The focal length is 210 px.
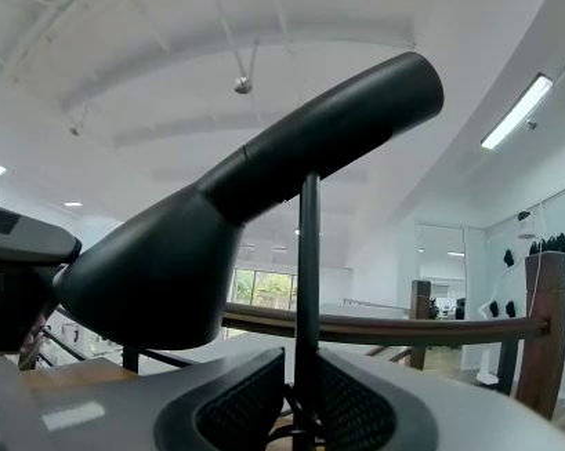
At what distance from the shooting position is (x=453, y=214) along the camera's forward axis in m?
2.933

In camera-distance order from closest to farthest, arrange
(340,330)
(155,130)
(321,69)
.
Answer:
(340,330), (321,69), (155,130)

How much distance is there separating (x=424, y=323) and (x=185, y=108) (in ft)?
14.226

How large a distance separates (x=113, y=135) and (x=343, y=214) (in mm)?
6384

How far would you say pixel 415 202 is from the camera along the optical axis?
7.121 ft

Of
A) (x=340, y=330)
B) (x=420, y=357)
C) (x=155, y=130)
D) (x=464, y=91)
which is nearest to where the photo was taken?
(x=340, y=330)

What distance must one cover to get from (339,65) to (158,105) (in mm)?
3107

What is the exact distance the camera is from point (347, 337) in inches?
20.59

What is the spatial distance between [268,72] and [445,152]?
249.4 cm

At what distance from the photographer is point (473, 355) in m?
2.112

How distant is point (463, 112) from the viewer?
1.042 meters

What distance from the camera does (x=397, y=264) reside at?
293.9 centimetres

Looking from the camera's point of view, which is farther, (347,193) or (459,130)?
(347,193)

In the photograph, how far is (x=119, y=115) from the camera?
3.463m

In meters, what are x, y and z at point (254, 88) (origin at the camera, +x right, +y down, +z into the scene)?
(-0.435, -2.090, 2.948)

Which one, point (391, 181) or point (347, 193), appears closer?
point (391, 181)

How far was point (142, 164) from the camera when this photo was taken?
510.2 centimetres

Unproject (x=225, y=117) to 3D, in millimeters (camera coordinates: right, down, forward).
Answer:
(-1032, -1964, 3606)

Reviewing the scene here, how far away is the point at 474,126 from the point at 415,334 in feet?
4.656

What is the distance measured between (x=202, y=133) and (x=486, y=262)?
5733mm

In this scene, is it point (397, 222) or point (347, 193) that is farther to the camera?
point (347, 193)

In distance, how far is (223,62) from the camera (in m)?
2.516

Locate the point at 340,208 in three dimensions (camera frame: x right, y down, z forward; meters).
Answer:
(1.679, -0.502, 5.969)
